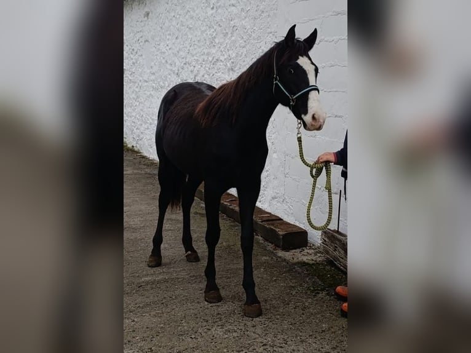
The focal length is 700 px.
Tell me how long the horse at pixel (x=229, y=147) is, end to end.
In the real world, the longest dimension of the horse at pixel (x=229, y=147) is about 1.78 m.
